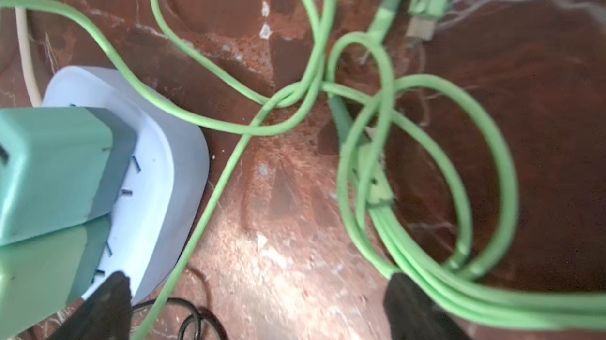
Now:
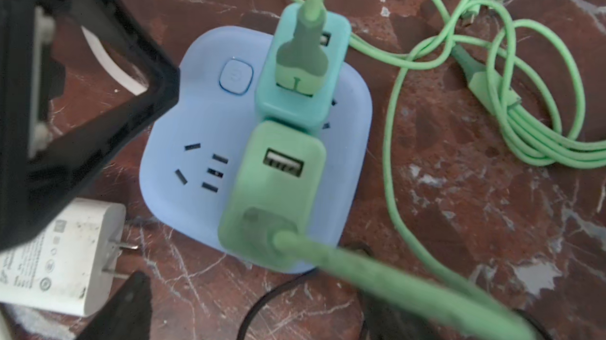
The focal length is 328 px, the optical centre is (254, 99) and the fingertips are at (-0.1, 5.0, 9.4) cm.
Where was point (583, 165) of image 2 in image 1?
[463, 315]
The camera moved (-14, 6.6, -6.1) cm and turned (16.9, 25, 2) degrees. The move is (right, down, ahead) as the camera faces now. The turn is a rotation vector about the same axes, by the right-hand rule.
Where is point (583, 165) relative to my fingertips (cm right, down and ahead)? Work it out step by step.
In image 1: (463, 315)
Lens distortion: small
Without the rotation = (463, 315) rotated by (-16.9, -25, -2) degrees = (333, 422)
Disparity in y = 422 - 165 = 257 px
Pixels from centre = 422 - 99 = 323 px
Depth = (focal length × move down - pixels from centre × move ahead) / disparity = (328 × 6.6 - 323 × (-6.1)) / 257 = (2164.8 - (-1970.3)) / 257 = 4135.1 / 257 = 16.1 cm
Right of the camera ≈ 16.2 cm
Down from the camera ≈ 3.0 cm
From the fingertips = (right, down, depth) - fingertips = (16.2, 3.0, 16.1) - (-0.1, 5.0, 9.4) = (16.3, -2.0, 6.7) cm
Between the fingers? no
